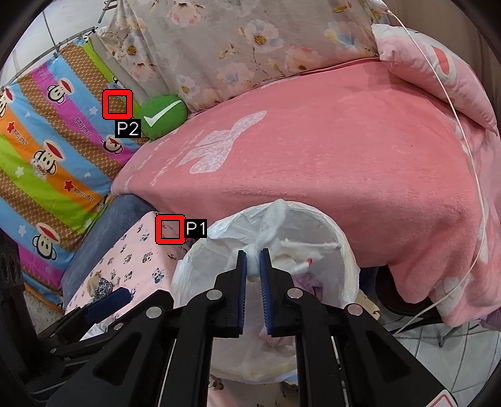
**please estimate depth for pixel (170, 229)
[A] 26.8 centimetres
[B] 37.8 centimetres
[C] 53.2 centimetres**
[C] 53.2 centimetres

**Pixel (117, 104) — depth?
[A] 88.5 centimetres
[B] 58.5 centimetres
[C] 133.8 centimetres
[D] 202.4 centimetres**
[A] 88.5 centimetres

